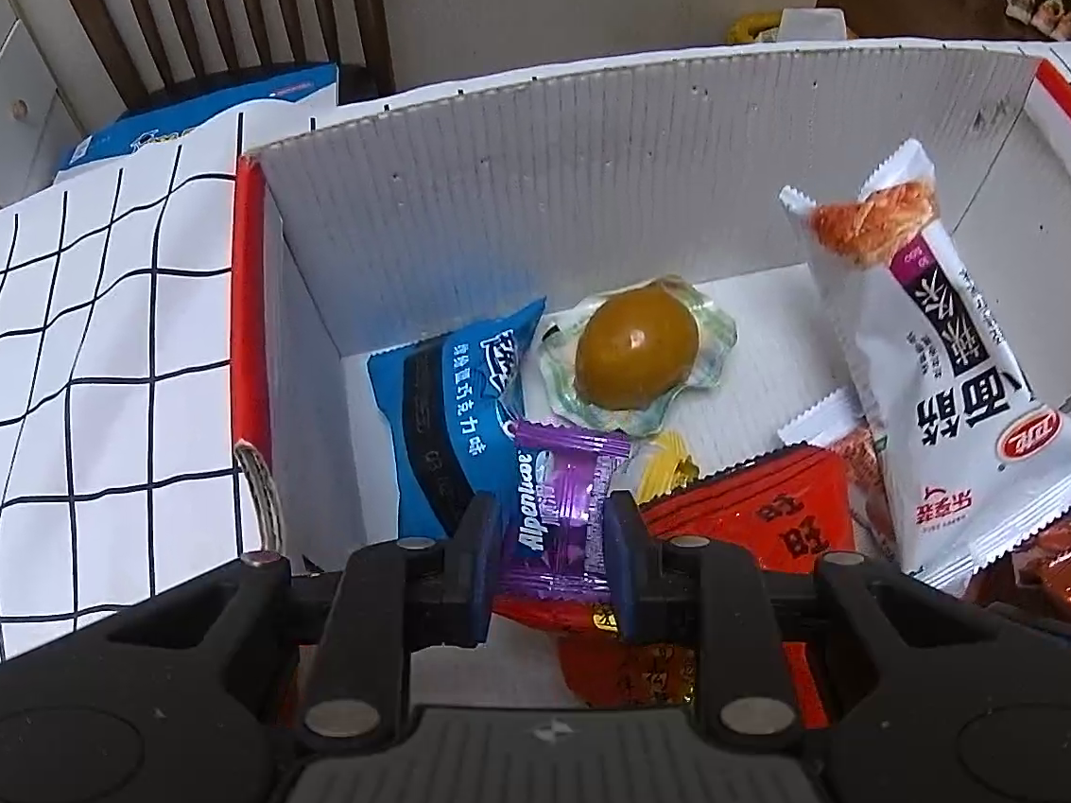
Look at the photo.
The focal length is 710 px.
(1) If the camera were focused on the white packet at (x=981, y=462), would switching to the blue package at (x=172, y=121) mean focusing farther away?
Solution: Yes.
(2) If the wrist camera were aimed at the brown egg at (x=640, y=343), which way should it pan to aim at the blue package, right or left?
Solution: Left.
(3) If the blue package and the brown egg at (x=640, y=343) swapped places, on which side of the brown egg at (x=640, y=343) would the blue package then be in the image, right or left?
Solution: Right.
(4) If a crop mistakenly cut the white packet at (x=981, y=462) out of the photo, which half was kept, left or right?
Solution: Left.
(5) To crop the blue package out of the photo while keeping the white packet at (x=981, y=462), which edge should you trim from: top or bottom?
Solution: Top.
